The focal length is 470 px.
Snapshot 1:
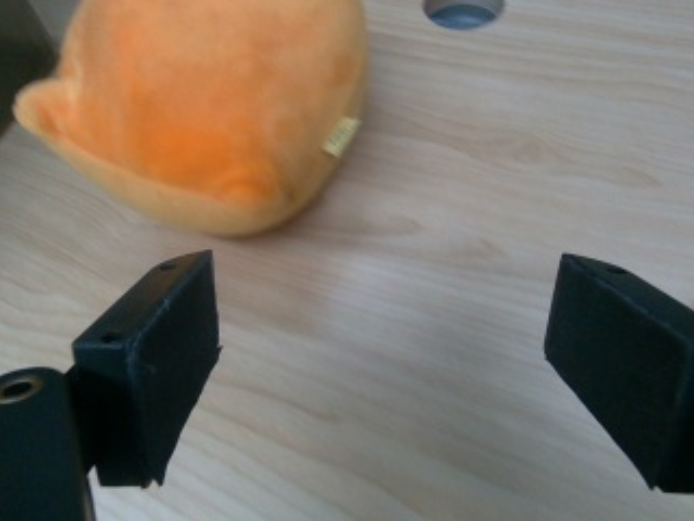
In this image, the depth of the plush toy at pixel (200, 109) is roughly 0.172 m.
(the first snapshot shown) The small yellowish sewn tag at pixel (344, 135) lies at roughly 0.196 m from the camera.
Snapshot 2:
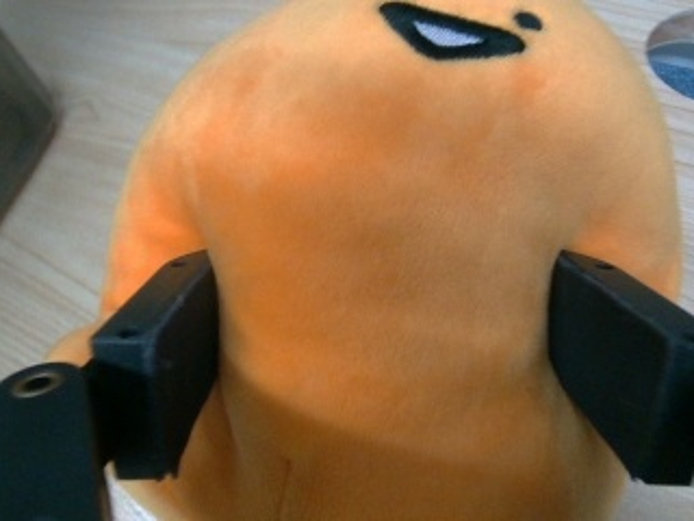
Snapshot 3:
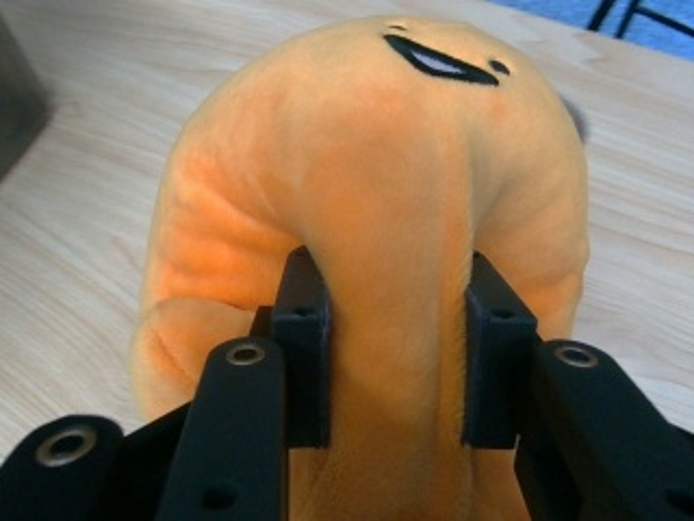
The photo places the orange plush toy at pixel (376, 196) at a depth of 0.082 m.
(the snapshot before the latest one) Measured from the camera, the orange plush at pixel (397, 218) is 0.090 m away.
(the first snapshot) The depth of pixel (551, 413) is 0.179 m.
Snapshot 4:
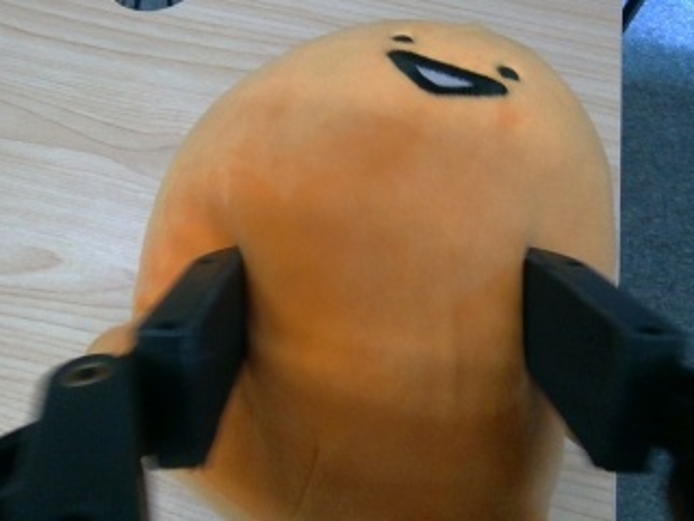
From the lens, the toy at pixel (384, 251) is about 0.096 m away.
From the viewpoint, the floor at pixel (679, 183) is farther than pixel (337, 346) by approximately 0.844 m.
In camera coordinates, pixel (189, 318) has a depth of 0.071 m.
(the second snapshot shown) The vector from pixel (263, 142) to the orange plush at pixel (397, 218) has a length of 0.031 m.
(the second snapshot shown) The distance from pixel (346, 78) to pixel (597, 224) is 0.059 m.
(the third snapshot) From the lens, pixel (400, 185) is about 0.082 m away.
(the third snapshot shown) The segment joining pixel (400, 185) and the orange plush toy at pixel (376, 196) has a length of 0.005 m.
